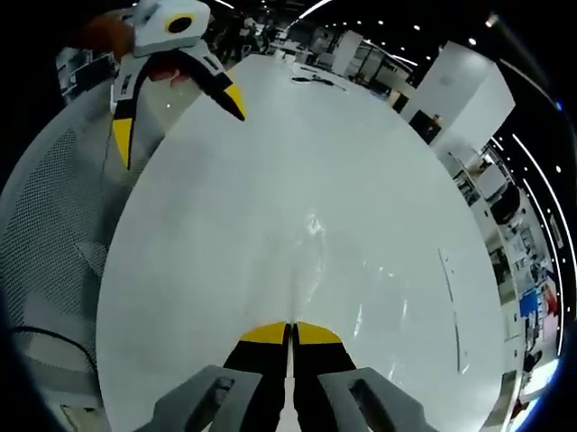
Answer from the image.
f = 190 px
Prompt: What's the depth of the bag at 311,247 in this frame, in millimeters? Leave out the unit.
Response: 232

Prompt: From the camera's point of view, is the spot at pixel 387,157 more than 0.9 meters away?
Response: Nope

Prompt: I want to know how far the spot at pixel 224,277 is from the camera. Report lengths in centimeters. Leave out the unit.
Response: 18.2

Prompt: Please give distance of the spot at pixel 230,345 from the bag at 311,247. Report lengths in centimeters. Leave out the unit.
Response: 14.6

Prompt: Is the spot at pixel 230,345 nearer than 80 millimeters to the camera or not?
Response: Nope

